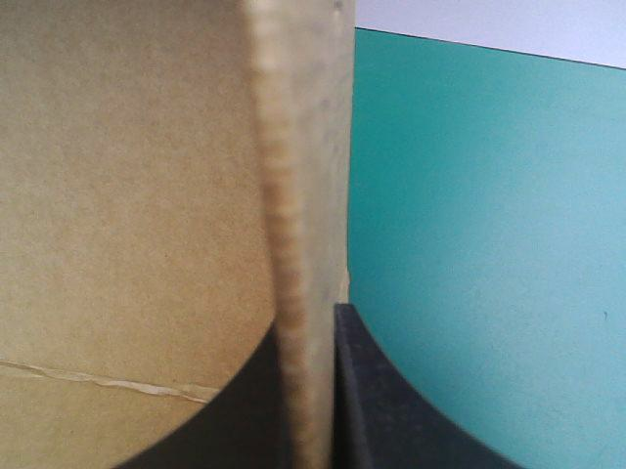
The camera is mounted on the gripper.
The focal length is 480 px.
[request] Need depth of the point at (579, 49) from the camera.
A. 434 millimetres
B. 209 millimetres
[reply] A. 434 millimetres
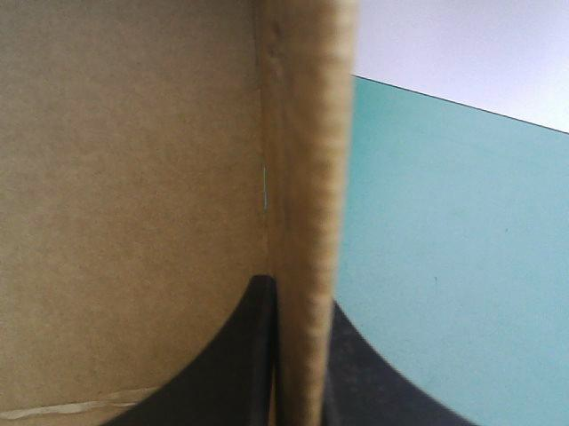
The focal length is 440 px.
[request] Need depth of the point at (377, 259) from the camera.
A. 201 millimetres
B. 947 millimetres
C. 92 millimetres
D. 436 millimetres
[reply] D. 436 millimetres
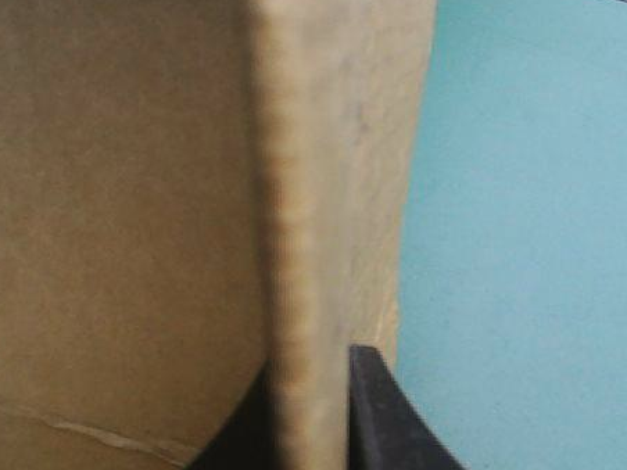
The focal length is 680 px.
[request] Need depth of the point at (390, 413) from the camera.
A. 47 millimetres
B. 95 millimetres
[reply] B. 95 millimetres
